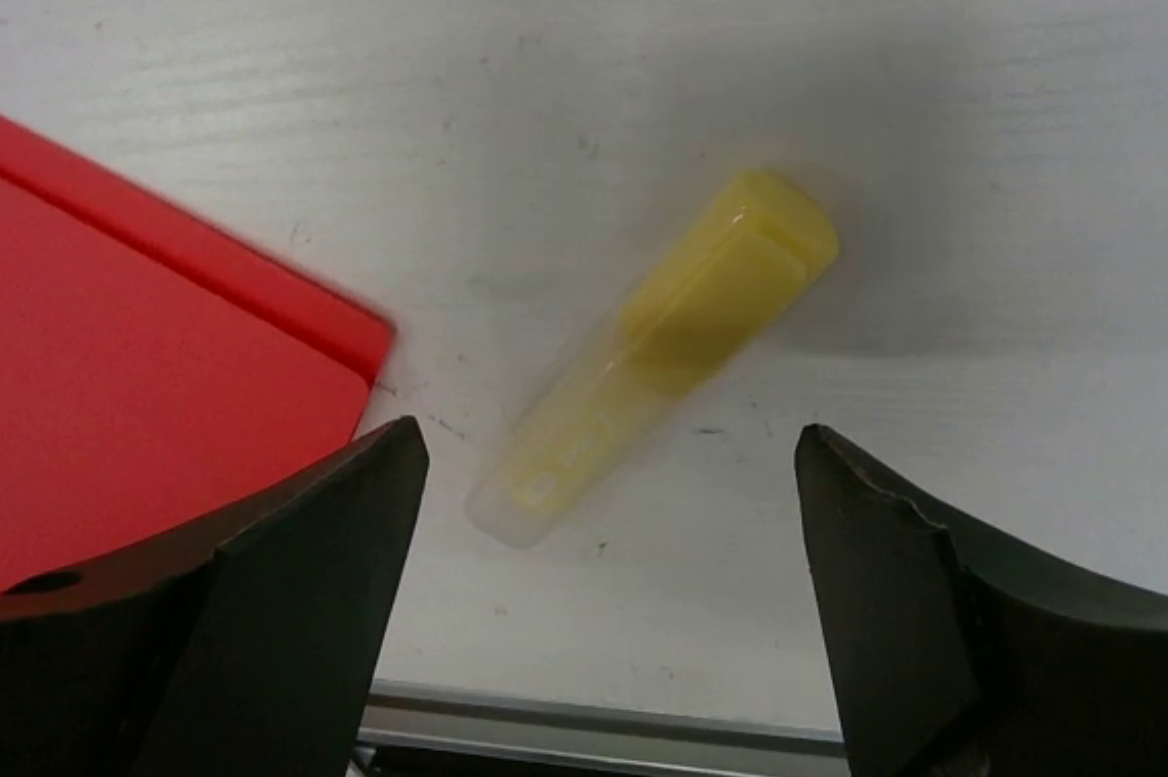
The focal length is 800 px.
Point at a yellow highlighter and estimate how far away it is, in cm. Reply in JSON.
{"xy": [761, 244], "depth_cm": 13.6}
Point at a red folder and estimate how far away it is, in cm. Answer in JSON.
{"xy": [172, 369], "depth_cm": 19.5}
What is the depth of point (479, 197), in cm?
15.5
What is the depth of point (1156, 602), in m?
0.069
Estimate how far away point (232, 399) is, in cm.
19.7
